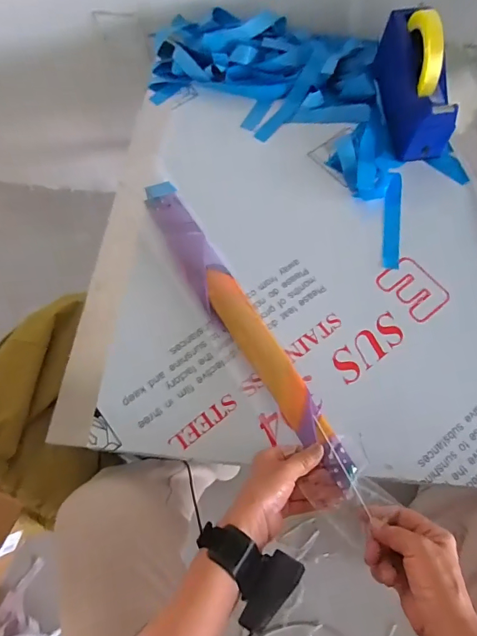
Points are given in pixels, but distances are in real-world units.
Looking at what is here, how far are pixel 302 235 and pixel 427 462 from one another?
356mm

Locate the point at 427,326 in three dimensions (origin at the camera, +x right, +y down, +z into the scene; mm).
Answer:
(259, 12, 573)

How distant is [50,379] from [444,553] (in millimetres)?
544

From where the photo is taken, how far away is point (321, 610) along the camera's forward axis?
78.8 centimetres

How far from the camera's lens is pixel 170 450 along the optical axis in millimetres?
520

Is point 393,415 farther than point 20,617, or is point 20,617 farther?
point 20,617

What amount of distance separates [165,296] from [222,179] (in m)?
0.22

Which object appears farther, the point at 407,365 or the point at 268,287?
the point at 268,287

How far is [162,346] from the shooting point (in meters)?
0.58

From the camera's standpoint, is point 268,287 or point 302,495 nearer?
point 302,495

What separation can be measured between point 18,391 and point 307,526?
1.969 feet

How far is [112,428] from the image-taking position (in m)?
0.53

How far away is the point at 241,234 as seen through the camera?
654 millimetres

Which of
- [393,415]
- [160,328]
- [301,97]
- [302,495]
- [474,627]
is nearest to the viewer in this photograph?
[474,627]

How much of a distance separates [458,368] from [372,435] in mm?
151

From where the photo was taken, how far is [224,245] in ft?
2.12

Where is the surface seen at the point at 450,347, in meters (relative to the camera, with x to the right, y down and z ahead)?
(0.288, 0.040, 0.565)

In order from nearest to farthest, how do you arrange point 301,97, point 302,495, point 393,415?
point 302,495 → point 393,415 → point 301,97

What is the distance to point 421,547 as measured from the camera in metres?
0.37

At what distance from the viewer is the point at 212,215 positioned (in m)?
0.67

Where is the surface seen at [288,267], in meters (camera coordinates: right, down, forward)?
(0.072, -0.071, 0.622)

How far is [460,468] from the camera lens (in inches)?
19.17

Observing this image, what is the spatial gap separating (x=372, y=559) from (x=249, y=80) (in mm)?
751
